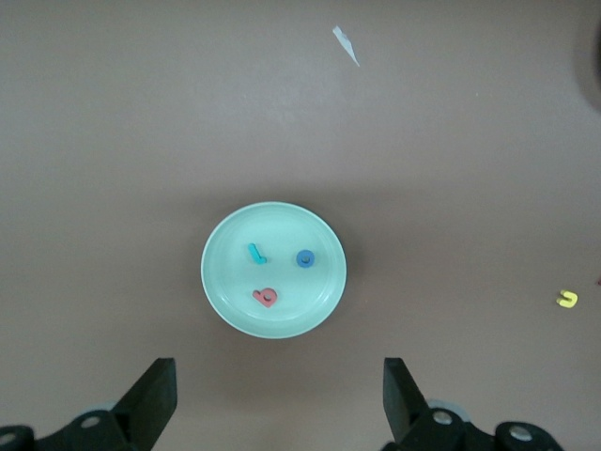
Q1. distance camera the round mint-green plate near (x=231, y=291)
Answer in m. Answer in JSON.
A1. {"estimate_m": 0.519}

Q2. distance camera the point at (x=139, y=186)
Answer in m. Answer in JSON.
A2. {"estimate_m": 0.488}

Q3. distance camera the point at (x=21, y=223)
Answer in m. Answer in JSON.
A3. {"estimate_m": 0.495}

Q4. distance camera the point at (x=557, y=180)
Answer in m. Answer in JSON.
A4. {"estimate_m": 0.503}

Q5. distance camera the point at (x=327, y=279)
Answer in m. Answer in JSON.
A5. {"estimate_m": 0.516}

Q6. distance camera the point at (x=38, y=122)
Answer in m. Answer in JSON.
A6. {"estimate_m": 0.465}

